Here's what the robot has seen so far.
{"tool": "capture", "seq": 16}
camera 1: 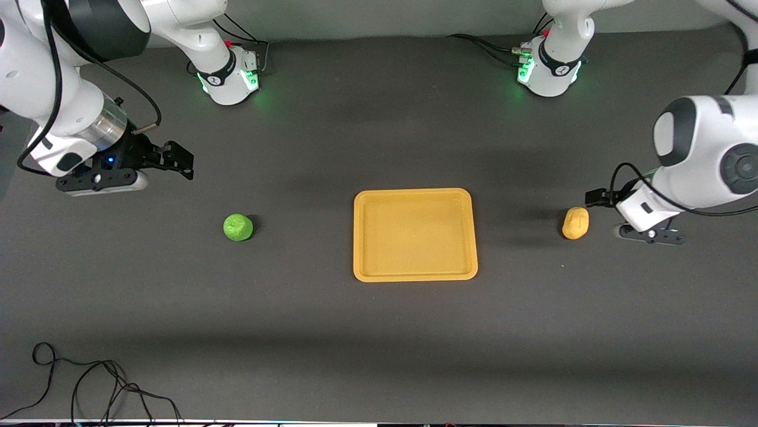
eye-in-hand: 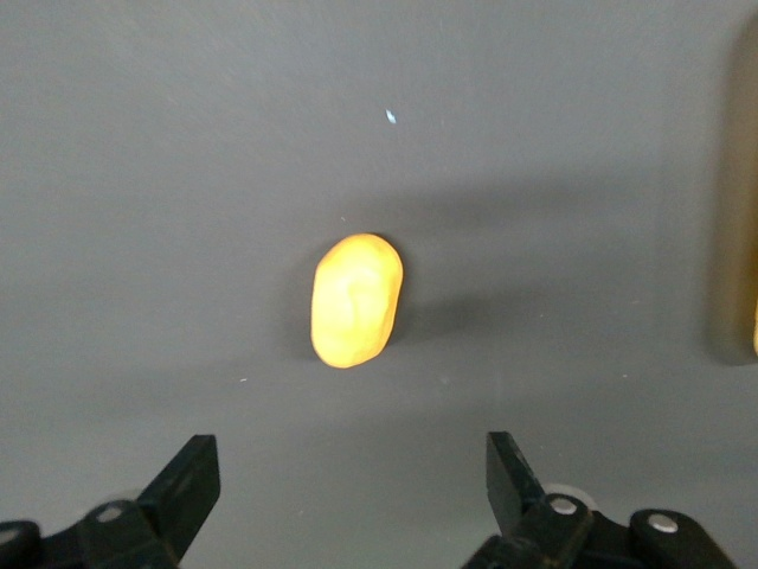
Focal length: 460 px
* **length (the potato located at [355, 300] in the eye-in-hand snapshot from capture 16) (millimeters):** 91
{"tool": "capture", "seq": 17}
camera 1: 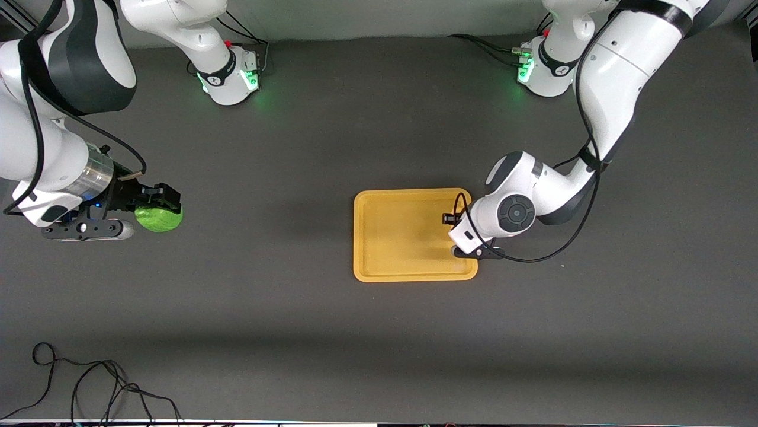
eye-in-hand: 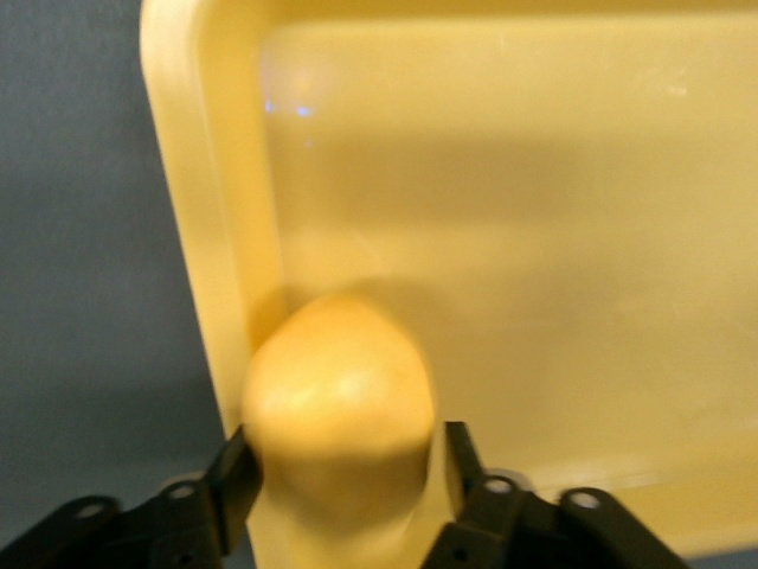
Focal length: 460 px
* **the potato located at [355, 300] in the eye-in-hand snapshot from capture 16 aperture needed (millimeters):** 56
